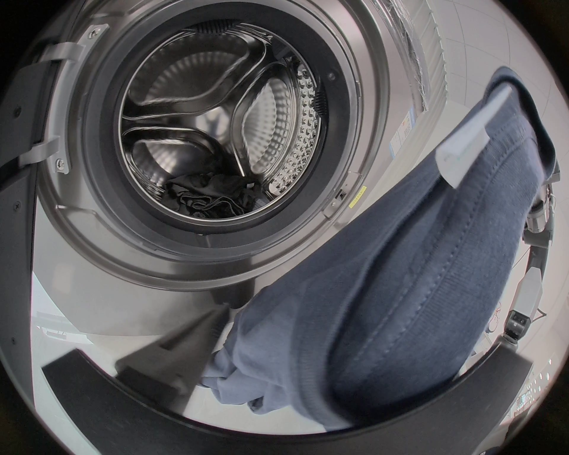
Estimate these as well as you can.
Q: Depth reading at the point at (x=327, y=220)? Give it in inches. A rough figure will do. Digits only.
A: 12
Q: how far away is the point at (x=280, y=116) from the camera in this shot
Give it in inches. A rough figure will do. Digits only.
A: 16
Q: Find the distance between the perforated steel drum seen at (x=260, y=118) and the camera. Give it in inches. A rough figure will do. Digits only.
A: 15
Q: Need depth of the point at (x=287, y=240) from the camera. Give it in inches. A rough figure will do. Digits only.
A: 11
